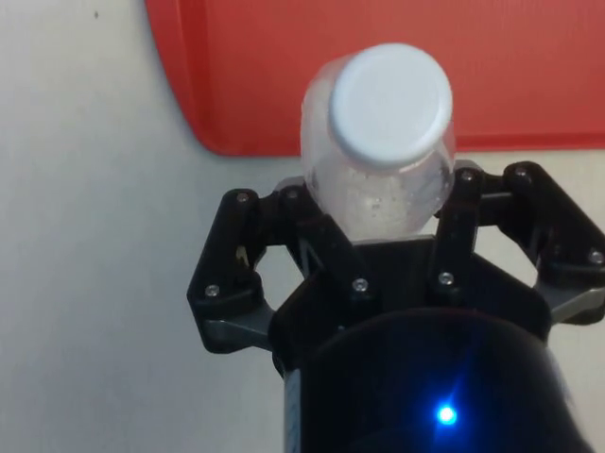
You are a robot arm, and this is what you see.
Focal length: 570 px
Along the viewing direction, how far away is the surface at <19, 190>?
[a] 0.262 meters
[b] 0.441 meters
b
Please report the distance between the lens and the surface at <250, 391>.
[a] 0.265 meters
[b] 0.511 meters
b
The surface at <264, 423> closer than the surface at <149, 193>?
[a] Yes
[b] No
b
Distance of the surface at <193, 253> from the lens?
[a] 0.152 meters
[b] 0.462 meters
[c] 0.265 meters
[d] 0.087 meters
b
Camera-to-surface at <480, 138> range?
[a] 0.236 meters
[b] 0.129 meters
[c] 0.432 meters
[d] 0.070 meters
c
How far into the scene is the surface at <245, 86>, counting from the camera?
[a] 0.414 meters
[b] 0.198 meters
a
